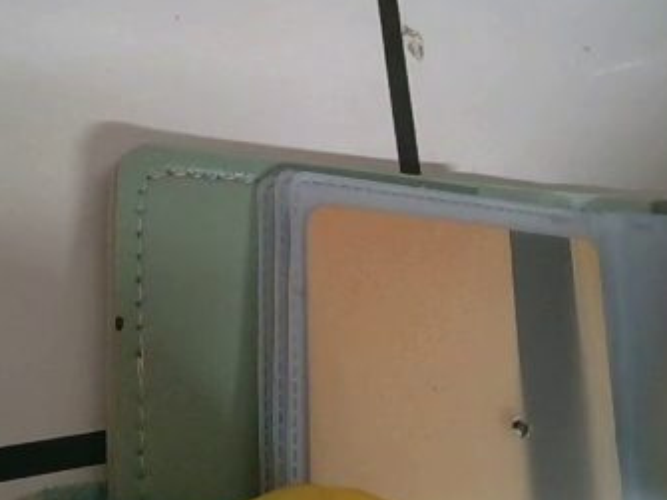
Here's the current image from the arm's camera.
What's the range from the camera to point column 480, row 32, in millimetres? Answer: Roughly 137 mm.
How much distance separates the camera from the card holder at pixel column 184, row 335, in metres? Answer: Roughly 0.098 m.
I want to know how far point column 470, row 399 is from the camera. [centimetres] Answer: Roughly 11.2 cm.
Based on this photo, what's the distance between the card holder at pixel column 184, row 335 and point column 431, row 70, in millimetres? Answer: Roughly 62 mm.
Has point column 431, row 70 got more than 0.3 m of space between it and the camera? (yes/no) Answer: No.
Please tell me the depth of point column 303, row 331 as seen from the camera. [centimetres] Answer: Roughly 10.1 cm.
